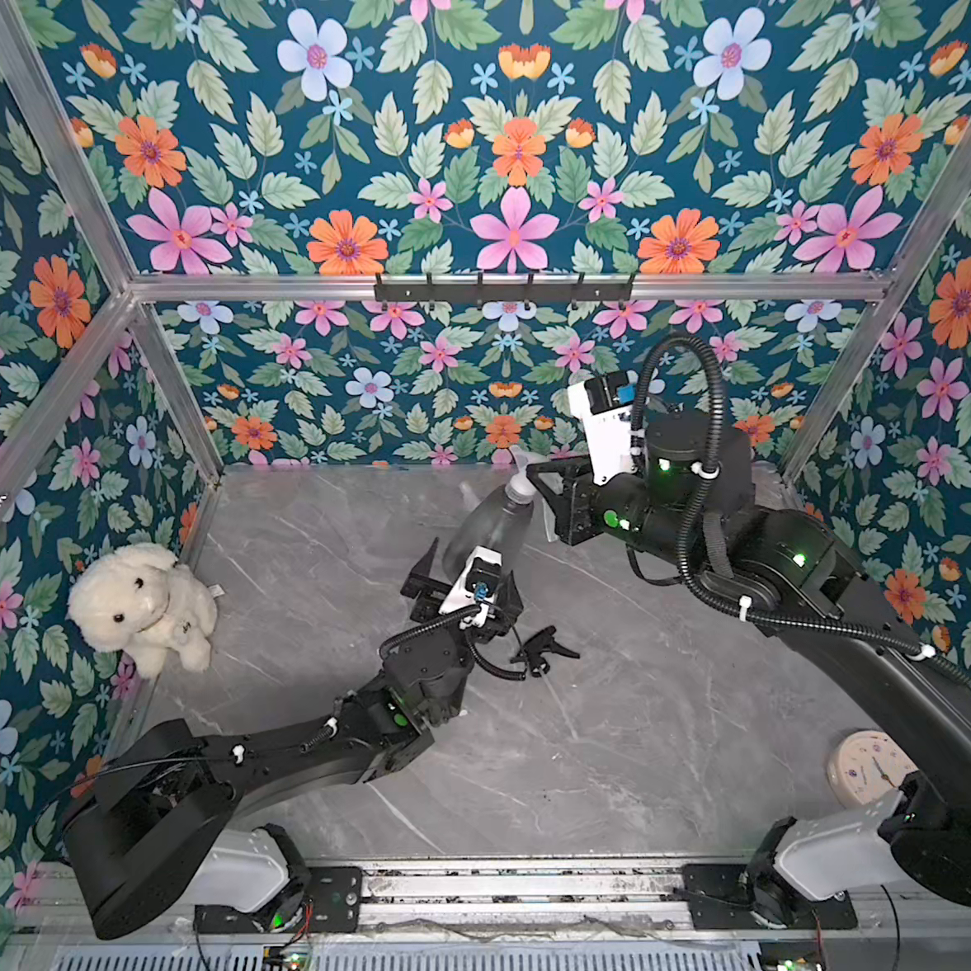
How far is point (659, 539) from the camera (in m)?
0.48
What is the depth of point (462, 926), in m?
0.74
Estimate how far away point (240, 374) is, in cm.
109.5
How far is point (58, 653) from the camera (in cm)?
83.2
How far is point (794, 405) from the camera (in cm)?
114.9
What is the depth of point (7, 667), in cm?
74.4
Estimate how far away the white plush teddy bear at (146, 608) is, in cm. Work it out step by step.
Real size ≈ 22.4 cm
Opposite edges: (82, 565), (211, 650)
Size in pixels = sqrt((211 - 82)^2 + (650 - 565)^2) = 154 px
Focal length ≈ 600 px
Depth = focal length * real size / size in pixels = 600 * 22.4 / 154 = 87.3 cm
